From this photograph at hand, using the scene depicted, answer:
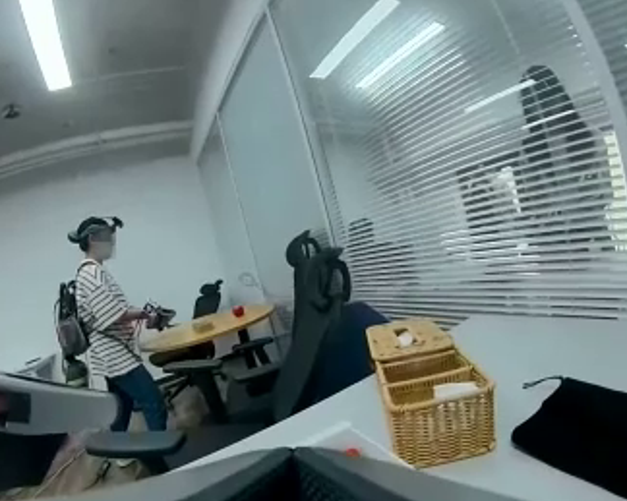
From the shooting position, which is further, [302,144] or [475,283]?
[302,144]

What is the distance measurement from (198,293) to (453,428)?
2.936m

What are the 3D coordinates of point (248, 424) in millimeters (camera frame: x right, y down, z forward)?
(-248, 663, 981)

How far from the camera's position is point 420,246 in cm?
92.8

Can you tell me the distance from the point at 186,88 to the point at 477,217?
2929 millimetres

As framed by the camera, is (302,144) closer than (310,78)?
No

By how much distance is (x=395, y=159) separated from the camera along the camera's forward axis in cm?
94.7

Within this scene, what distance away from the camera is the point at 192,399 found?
2264 millimetres

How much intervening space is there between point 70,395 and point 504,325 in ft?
2.590

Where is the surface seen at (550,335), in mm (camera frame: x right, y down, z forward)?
(493, 160, 498)

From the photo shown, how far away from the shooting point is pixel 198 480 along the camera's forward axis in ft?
0.218

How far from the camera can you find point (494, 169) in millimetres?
684

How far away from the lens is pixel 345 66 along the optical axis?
40.45 inches

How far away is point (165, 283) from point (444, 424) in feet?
9.776

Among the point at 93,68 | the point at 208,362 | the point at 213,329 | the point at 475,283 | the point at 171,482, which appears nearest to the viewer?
the point at 171,482

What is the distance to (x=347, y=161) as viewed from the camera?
1.146 m

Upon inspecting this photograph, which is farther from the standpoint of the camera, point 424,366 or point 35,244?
point 35,244

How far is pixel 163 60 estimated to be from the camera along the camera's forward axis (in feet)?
7.528

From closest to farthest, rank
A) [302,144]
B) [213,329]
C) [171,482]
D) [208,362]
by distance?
[171,482]
[208,362]
[302,144]
[213,329]

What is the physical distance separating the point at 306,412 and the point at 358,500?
45.9 centimetres

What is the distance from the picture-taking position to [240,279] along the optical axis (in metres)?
2.559

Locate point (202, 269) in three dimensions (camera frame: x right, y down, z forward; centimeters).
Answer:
(-115.1, 18.4, 290.6)

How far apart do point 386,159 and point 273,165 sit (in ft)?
2.640
